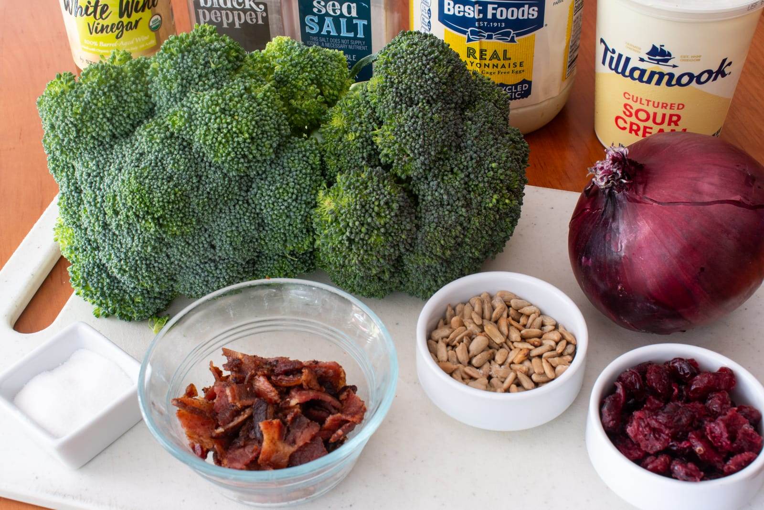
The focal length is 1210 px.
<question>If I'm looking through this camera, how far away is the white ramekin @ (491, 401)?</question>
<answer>556mm.</answer>
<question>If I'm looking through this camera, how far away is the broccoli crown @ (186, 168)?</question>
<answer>598mm.</answer>
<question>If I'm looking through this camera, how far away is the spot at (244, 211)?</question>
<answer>614mm.</answer>
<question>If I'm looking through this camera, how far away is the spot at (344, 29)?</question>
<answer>730mm.</answer>
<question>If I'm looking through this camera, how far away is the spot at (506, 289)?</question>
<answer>620mm.</answer>
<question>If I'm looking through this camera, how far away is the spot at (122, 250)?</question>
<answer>612mm.</answer>
